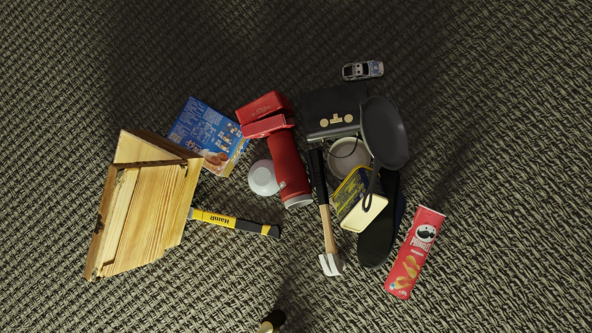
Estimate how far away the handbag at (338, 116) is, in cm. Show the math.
Opposite edges: (300, 109), (368, 96)
Actual size across the view ~ 17.9 cm
Size in pixels = sqrt((368 - 300)**2 + (109 - 96)**2) = 69 px
Focal length ~ 420 px
Depth = focal length * actual size / size in pixels = 420 * 17.9 / 69 = 109.0 cm
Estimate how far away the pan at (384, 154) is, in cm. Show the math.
Opposite edges: (368, 97), (370, 207)
Actual size across the view ~ 26.6 cm
Size in pixels = sqrt((370 - 368)**2 + (207 - 97)**2) = 110 px
Depth = focal length * actual size / size in pixels = 420 * 26.6 / 110 = 101.6 cm
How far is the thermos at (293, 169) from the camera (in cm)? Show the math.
Opposite edges: (280, 130), (300, 207)
Actual size across the view ~ 21.5 cm
Size in pixels = sqrt((300 - 280)**2 + (207 - 130)**2) = 80 px
Depth = focal length * actual size / size in pixels = 420 * 21.5 / 80 = 112.9 cm
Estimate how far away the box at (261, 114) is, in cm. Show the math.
Opposite edges: (240, 124), (291, 106)
Actual size across the view ~ 14.4 cm
Size in pixels = sqrt((291 - 240)**2 + (124 - 106)**2) = 54 px
Depth = focal length * actual size / size in pixels = 420 * 14.4 / 54 = 112.0 cm
